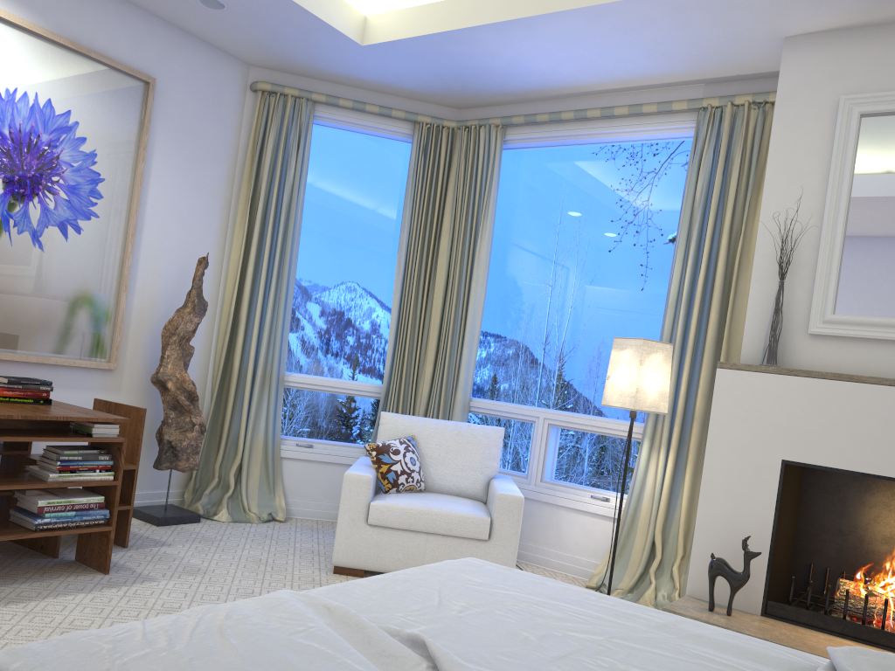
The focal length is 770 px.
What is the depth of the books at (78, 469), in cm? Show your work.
Edge pixels: (41, 468), (111, 469)
Actual span ≈ 26.3 cm
Apparent span = √((111 - 41)² + (469 - 468)²) = 70 px
Distance from the camera = focal length × actual span / apparent span = 770 × 26.3 / 70 = 289.3 cm
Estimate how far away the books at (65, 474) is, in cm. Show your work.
Edge pixels: (28, 471), (113, 475)
Actual span ≈ 32.1 cm
Apparent span = √((113 - 28)² + (475 - 471)²) = 85 px
Distance from the camera = focal length × actual span / apparent span = 770 × 32.1 / 85 = 290.8 cm
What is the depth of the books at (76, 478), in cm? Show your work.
Edge pixels: (29, 474), (113, 479)
Actual span ≈ 31.6 cm
Apparent span = √((113 - 29)² + (479 - 474)²) = 84 px
Distance from the camera = focal length × actual span / apparent span = 770 × 31.6 / 84 = 289.7 cm
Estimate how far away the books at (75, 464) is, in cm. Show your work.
Edge pixels: (37, 462), (111, 468)
Actual span ≈ 27.9 cm
Apparent span = √((111 - 37)² + (468 - 462)²) = 74 px
Distance from the camera = focal length × actual span / apparent span = 770 × 27.9 / 74 = 290.3 cm
